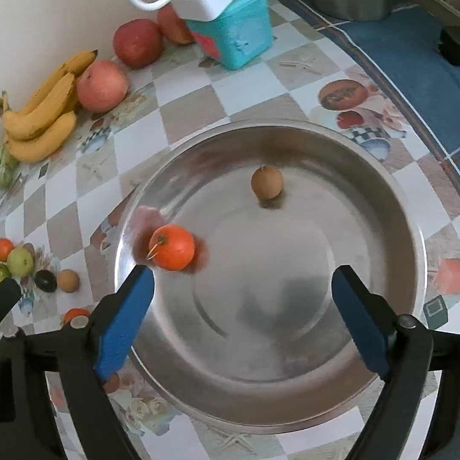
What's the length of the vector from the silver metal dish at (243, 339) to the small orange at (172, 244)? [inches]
3.6 inches
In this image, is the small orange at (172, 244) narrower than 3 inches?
yes
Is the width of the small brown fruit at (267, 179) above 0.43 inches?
yes
